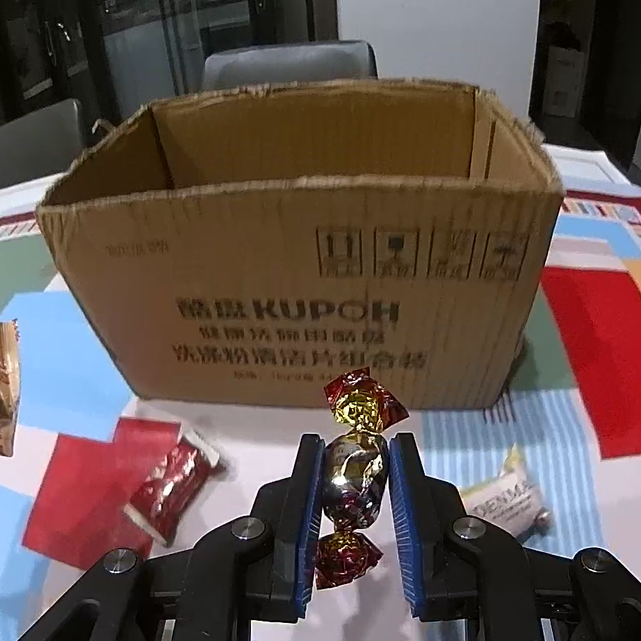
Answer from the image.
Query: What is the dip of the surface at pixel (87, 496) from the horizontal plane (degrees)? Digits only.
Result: 1
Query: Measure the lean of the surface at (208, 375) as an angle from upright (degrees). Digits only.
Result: 3
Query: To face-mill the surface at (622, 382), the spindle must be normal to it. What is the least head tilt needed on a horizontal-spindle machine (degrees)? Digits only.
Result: 89
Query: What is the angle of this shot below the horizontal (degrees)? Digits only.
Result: 44
